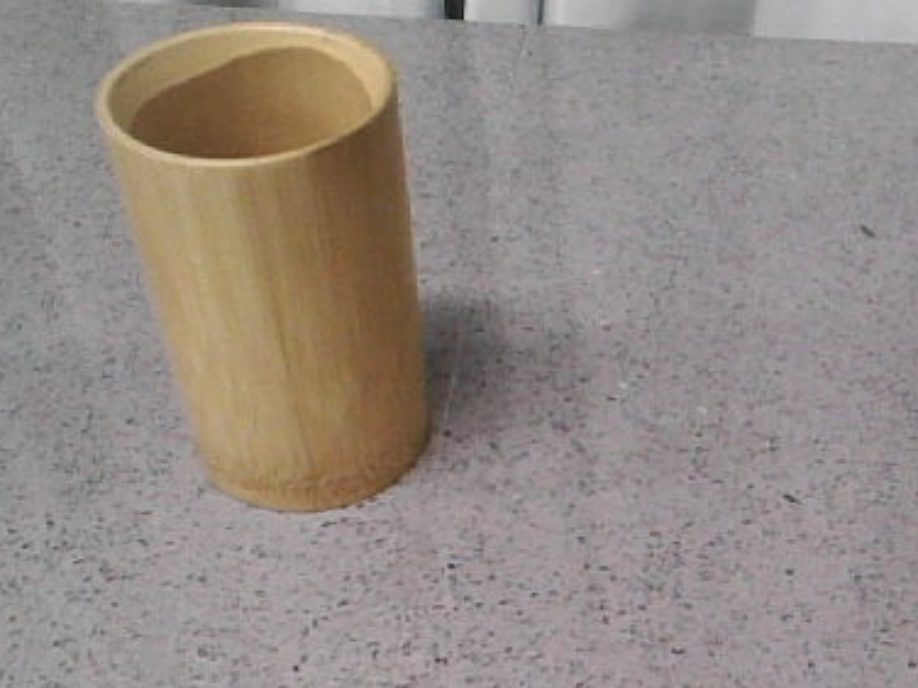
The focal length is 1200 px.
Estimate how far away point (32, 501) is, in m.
0.39
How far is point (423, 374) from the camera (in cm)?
40.6
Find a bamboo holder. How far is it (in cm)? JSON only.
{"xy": [325, 428], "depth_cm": 37.3}
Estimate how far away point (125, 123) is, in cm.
33.4
